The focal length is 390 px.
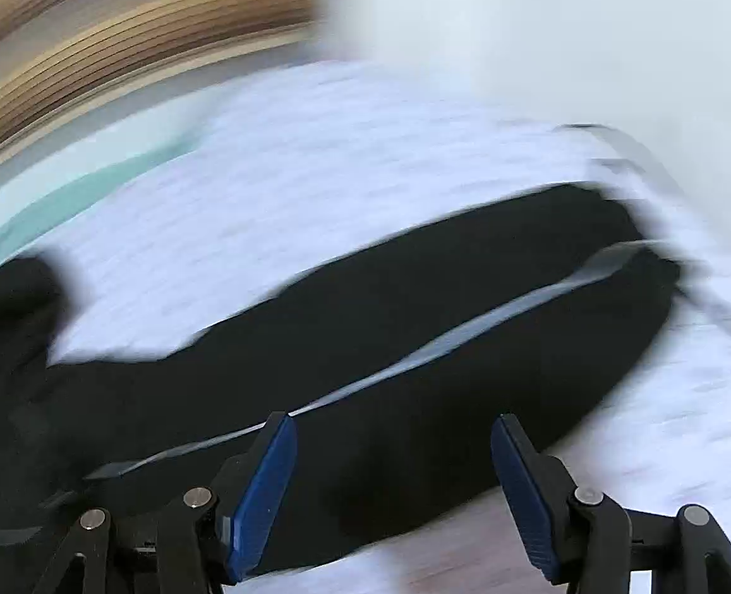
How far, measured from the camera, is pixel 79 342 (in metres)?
0.415

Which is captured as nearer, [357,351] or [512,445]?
[512,445]

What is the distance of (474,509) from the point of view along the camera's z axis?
18.9 cm

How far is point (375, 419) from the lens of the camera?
219 millimetres

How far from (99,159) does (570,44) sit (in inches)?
32.12

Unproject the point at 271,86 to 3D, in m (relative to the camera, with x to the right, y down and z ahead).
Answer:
(-0.136, -0.296, 0.481)

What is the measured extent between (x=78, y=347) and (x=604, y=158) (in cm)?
63.8

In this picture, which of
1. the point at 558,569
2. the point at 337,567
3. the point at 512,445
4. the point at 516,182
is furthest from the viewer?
the point at 516,182

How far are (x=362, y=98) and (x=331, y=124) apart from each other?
0.050 m

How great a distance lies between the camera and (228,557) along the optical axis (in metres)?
0.061

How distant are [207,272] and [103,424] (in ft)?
0.704

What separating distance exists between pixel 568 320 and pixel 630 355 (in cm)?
4.2

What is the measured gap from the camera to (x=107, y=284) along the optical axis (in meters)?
0.474

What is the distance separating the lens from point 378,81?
0.430 metres

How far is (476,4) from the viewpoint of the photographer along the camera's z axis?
482 millimetres

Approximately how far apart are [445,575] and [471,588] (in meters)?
0.018

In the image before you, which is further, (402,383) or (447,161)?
(447,161)

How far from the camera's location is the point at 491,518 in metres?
0.182

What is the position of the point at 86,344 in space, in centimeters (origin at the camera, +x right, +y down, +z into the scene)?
(-36.6, 5.5, 41.2)

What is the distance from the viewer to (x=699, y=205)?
0.303m

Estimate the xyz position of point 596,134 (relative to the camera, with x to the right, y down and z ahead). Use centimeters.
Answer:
(25.1, -18.6, 35.2)

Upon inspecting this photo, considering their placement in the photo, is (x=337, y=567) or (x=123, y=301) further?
(x=123, y=301)

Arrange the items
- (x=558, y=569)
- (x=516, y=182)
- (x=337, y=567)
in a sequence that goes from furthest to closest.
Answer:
1. (x=516, y=182)
2. (x=337, y=567)
3. (x=558, y=569)
